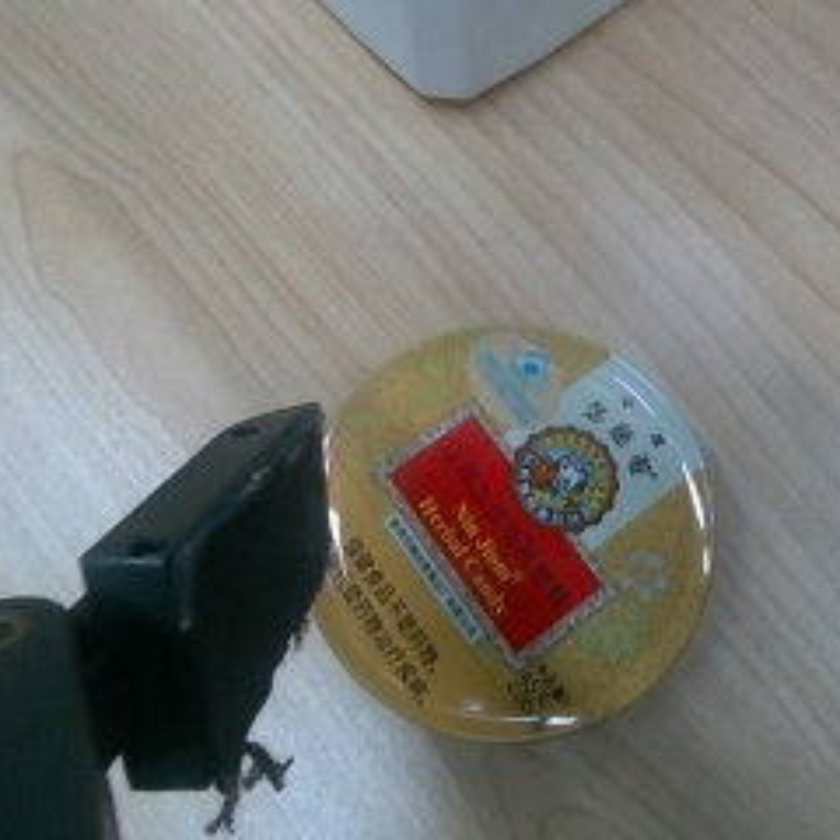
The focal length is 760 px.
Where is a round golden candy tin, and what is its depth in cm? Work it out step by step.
Pixel: (519, 526)
Edges: (502, 741), (533, 329)
Span in the image = √((533 - 502)² + (741 - 329)²) = 413 px
Real span ≈ 6.8 cm
Depth = focal length × real span / span in the image = 760 × 6.8 / 413 = 12.5 cm
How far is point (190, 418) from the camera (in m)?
0.152
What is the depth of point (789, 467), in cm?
15.6
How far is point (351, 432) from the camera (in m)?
0.129
